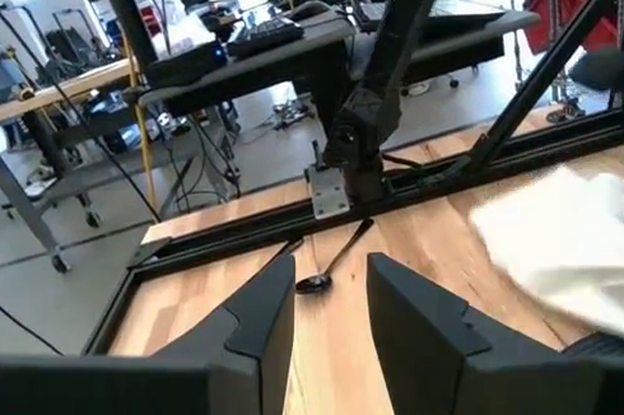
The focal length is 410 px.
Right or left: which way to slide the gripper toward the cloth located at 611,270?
right

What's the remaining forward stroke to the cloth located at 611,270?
around 8.9 inches

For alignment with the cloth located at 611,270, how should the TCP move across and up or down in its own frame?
right by 10.6 inches, down by 4.9 inches

